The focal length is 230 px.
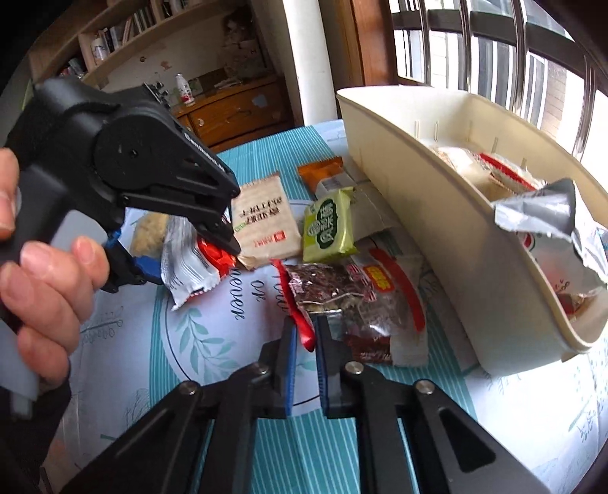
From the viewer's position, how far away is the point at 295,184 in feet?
0.854

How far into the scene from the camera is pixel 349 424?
0.367ft

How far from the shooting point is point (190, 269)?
0.152 meters

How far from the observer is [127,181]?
0.085m

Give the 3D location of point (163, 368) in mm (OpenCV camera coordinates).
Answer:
(-116, 87, 151)

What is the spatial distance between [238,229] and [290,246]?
57mm

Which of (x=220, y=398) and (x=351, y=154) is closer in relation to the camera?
(x=220, y=398)

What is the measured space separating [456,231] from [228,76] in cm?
123.7

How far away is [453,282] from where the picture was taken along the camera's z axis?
129 mm

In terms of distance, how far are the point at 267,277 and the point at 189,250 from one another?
0.066 metres

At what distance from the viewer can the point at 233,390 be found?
64 millimetres

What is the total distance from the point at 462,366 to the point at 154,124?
0.215 m

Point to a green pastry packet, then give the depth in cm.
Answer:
[329, 226], 16.9 cm

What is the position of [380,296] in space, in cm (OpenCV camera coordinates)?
(4.6, 2.1, 13.5)

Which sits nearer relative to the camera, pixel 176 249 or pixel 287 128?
pixel 176 249

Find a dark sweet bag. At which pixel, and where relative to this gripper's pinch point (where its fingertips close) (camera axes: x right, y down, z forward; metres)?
(334,293), offset (0.017, -0.018, 0.008)

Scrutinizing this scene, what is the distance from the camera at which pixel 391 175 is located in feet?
0.568

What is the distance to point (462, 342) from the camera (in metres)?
0.124

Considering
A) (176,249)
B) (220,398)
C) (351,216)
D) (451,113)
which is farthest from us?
(451,113)
